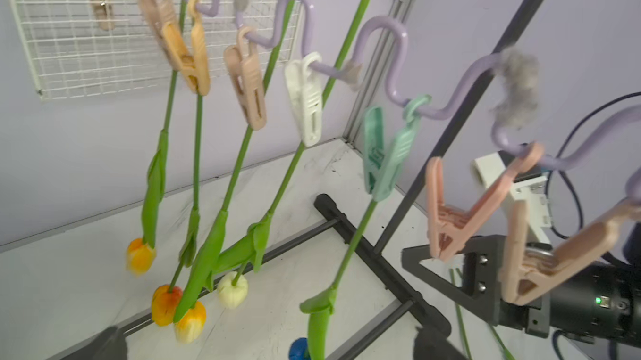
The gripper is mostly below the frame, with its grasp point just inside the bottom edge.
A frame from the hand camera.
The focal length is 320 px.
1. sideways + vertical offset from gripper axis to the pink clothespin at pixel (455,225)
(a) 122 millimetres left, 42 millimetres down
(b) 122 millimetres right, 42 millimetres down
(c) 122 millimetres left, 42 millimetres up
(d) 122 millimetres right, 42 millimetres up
b
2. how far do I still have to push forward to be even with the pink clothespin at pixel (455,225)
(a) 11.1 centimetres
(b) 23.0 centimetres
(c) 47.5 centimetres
a
